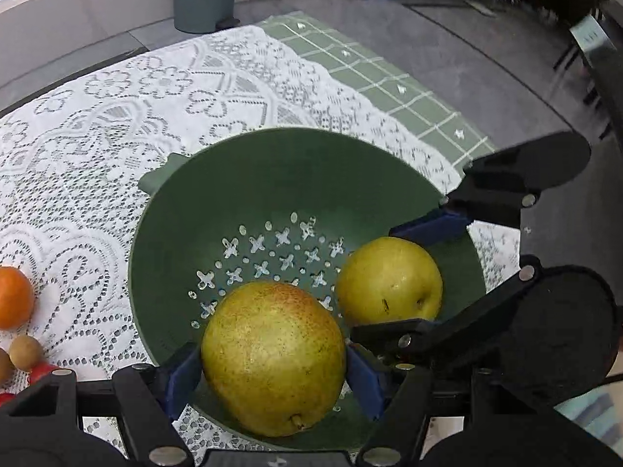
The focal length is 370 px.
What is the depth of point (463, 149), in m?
0.37
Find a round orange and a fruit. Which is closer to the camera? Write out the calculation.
Round orange: pixel (4, 298), depth ≈ 19.8 cm
Fruit: pixel (273, 348), depth ≈ 12.8 cm
Compare the depths: 12.8 < 19.8
Closer: fruit
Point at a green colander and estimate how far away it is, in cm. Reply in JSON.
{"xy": [280, 203], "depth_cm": 27.2}
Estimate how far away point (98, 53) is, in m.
1.11
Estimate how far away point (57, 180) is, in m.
0.29
